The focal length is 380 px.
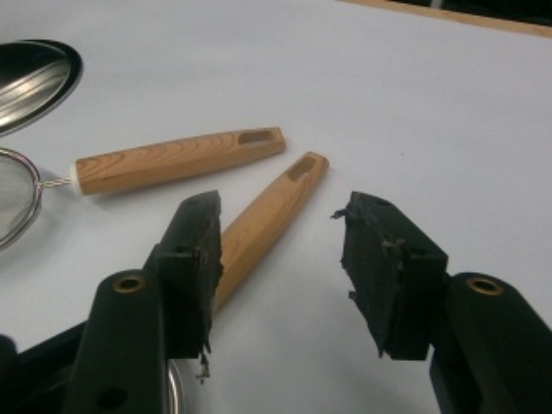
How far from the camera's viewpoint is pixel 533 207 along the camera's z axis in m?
0.20

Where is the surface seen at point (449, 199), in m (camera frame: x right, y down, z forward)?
(0.092, -0.004, 0.208)

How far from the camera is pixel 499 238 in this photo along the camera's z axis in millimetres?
192

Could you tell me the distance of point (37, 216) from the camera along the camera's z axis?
0.677ft

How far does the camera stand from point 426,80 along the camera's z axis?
274 mm

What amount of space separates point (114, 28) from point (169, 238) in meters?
0.34

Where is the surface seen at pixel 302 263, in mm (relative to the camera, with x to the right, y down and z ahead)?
(13, 27, 185)

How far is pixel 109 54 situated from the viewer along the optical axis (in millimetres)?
316

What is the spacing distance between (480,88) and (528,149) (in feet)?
0.20

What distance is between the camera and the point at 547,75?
0.27 m

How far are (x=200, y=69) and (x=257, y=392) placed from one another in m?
0.24

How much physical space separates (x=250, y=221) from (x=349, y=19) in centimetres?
24.2

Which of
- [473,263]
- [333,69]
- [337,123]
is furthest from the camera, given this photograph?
[333,69]

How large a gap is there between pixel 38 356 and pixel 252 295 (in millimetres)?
119

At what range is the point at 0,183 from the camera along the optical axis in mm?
222

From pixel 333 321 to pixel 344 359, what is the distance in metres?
0.02

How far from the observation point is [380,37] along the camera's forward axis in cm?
31.3

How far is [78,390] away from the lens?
47 millimetres

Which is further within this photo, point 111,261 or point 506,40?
point 506,40

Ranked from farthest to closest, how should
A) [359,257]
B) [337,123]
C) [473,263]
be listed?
1. [337,123]
2. [473,263]
3. [359,257]

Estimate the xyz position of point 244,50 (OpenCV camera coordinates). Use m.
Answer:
(-0.027, -0.129, 0.308)

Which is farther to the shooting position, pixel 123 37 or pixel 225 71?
pixel 123 37

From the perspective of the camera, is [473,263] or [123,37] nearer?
[473,263]
